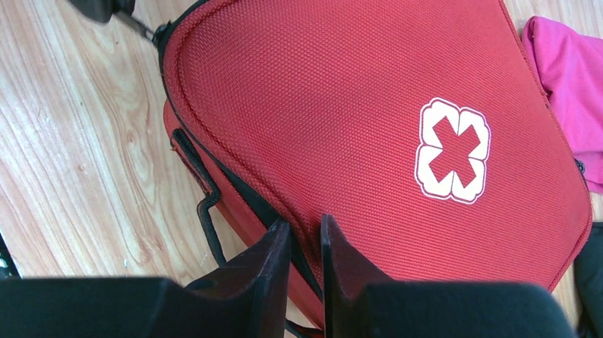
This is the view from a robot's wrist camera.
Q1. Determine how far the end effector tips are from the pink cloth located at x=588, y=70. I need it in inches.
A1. 17.0 inches

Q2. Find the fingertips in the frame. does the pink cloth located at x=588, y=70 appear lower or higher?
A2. higher

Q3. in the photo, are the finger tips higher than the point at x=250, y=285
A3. yes

